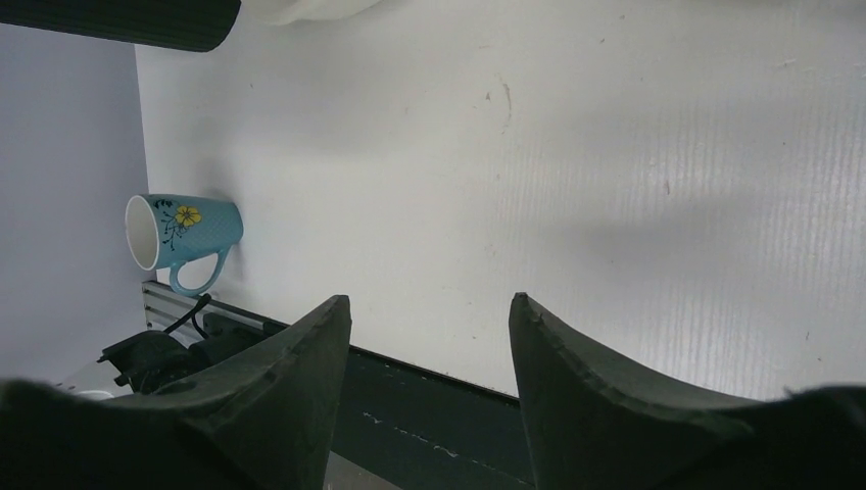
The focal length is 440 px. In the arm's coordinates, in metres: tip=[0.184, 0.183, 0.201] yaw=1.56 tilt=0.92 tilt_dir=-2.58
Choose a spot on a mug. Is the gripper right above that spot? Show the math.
Mug: at (182, 227)
Going straight down, the gripper lands at: (594, 241)
Error right in the picture ≈ -0.409 m
Error up in the picture ≈ -0.004 m
Picture right, in the arm's axes = (cos(yaw), sin(yaw)) = (cos(1.56), sin(1.56)) = (0.011, 1.000)
Picture up, in the arm's axes = (-sin(yaw), cos(yaw)) = (-1.000, 0.011)
Move = error right × picture right + error up × picture up = -0.409 × (0.011, 1.000) + (-0.004) × (-1.000, 0.011) = (0.000, -0.409) m
Goal = tip + move = (0.184, 0.183) + (0.000, -0.409) = (0.184, -0.226) m
Length of the move = √(0.000² + (-0.409)²) = 0.409 m
Lined up (within 0.02 m)? 0.409 ≥ 0.02, so no
